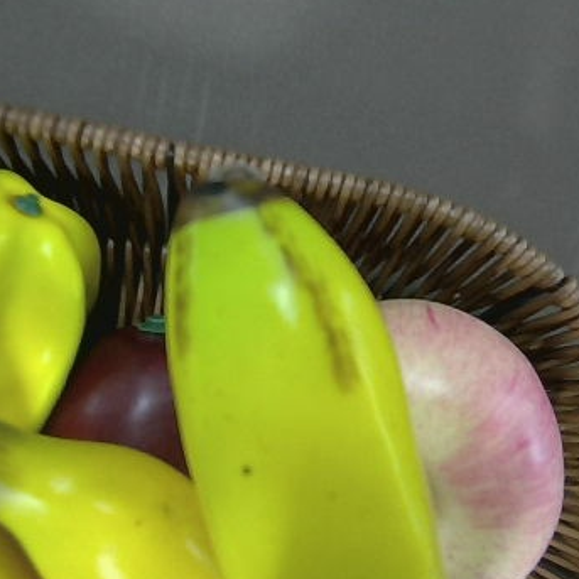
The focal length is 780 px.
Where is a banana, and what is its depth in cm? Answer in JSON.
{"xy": [284, 367], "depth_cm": 11.1}
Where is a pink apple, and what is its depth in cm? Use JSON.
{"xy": [487, 434], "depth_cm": 17.8}
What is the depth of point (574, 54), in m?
0.229
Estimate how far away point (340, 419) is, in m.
0.111
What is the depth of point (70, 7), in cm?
22.9
